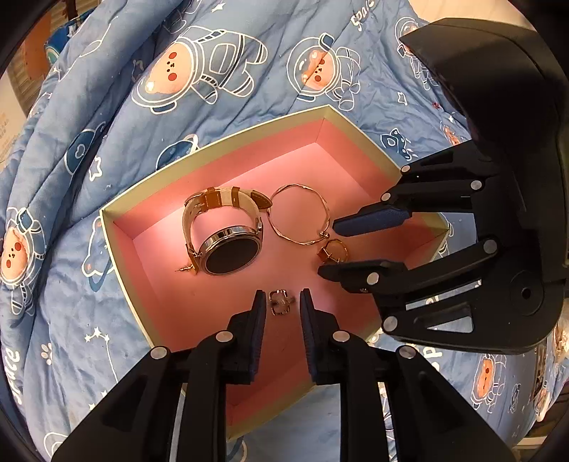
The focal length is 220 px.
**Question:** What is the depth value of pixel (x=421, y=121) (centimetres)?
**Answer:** approximately 25.2 cm

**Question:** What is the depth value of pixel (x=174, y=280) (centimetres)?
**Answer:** approximately 13.6 cm

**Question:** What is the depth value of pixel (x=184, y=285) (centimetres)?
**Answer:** approximately 13.7 cm

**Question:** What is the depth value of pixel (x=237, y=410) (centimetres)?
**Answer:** approximately 9.7 cm

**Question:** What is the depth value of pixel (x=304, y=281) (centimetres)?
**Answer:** approximately 15.1 cm

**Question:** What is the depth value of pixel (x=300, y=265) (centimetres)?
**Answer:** approximately 15.5 cm

